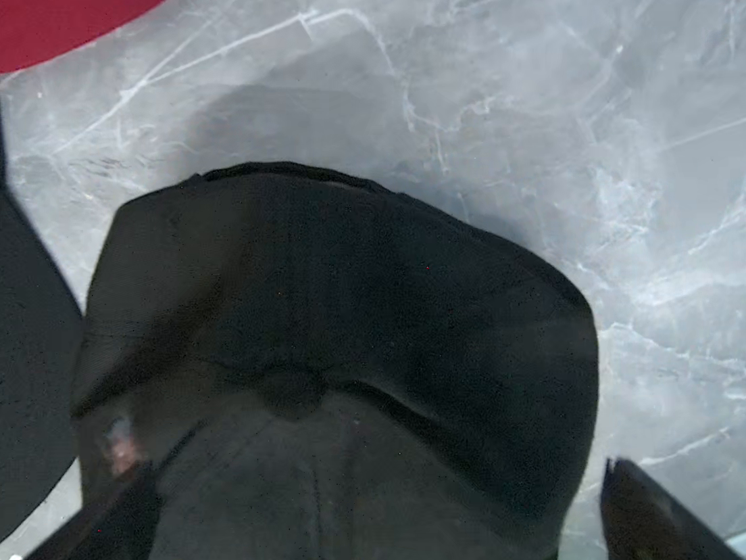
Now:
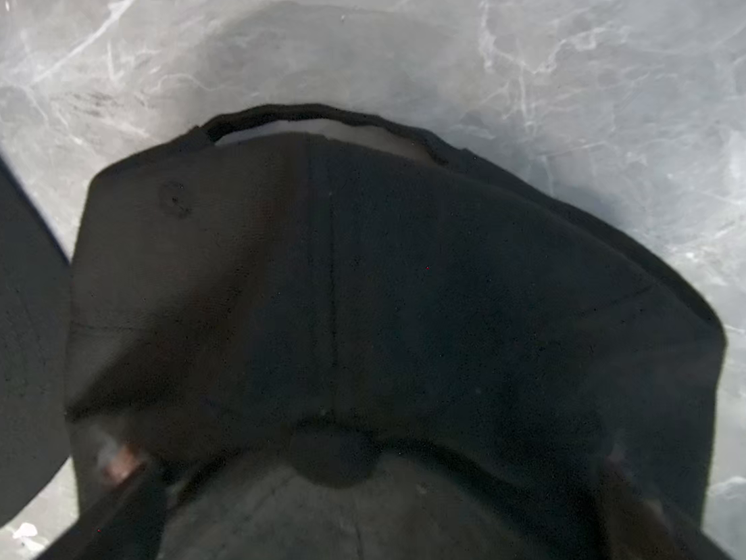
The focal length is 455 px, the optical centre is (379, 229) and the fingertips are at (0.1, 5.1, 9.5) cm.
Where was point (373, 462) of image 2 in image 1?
[320, 396]
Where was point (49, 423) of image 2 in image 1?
[50, 441]
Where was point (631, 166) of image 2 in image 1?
[526, 198]
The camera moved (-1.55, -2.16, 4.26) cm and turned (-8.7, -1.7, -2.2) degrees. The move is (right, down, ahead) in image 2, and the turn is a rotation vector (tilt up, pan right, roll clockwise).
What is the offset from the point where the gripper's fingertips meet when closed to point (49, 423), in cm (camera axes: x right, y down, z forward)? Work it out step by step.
Same point in image 1: (50, 441)
Lens distortion: small
Without the rotation = (50, 441) rotated by (8.7, 1.7, 2.2) degrees = (81, 347)
Disparity in y = 347 − 423 = -76 px
Pixels from centre = 347 − 229 = 118 px
Depth = (focal length × move down − pixels from centre × move ahead) / disparity = (455 × (-2.16) − 118 × 4.26) / (-76) = (-982.8 − 502.68) / (-76) = -1485.48 / (-76) = 19.5 cm
Right of the camera ≈ -14.1 cm
Down from the camera ≈ 7.8 cm
From the fingertips = (right, down, depth) − fingertips = (-14.1, 7.8, 19.5) − (0.1, 5.1, 9.5) = (-14.2, 2.7, 10.0) cm
Between the fingers? no
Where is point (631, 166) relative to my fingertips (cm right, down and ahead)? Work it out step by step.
Same point in image 1: (526, 198)
Lens distortion: small
Without the rotation = (526, 198) rotated by (8.7, 1.7, 2.2) degrees = (547, 133)
Disparity in x = 547 − 631 = -84 px
Pixels from centre = 547 − 379 = 168 px
Depth = (focal length × move right − pixels from centre × move ahead) / disparity = (455 × (-1.55) − 168 × 4.26) / (-84) = (-705.25 − 715.68) / (-84) = -1420.93 / (-84) = 16.9 cm
Right of the camera = (x − centre x) × depth / focal length = (631 − 379) × 16.9 / 455 = 9.4 cm
Down from the camera = (y − centre y) × depth / focal length = (166 − 229) × 16.9 / 455 = -2.3 cm
From the fingertips = (right, down, depth) − fingertips = (9.4, -2.3, 16.9) − (0.1, 5.1, 9.5) = (9.3, -7.4, 7.4) cm
Between the fingers? no
